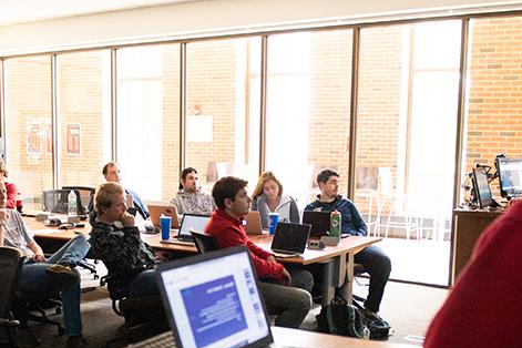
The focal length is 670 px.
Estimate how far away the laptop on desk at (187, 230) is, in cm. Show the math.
Endpoints: (170, 241), (210, 215)
True size ~ 38.0 cm
Size in pixels = sqrt((210 - 170)**2 + (241 - 215)**2) = 48 px
Depth = focal length * true size / size in pixels = 670 * 38.0 / 48 = 530.4 cm
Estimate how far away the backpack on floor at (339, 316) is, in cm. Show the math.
Endpoints: (316, 320), (368, 328)
True size ~ 34.5 cm
Size in pixels = sqrt((368 - 316)**2 + (328 - 320)**2) = 53 px
Depth = focal length * true size / size in pixels = 670 * 34.5 / 53 = 436.1 cm
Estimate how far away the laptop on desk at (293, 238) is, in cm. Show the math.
Endpoints: (272, 236), (309, 236)
True size ~ 26.0 cm
Size in pixels = 309 - 272 = 37 px
Depth = focal length * true size / size in pixels = 670 * 26.0 / 37 = 470.8 cm
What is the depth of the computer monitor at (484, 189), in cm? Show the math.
Endpoints: (477, 166), (489, 208)
True size ~ 40.2 cm
Size in pixels = sqrt((489 - 477)**2 + (208 - 166)**2) = 44 px
Depth = focal length * true size / size in pixels = 670 * 40.2 / 44 = 612.1 cm
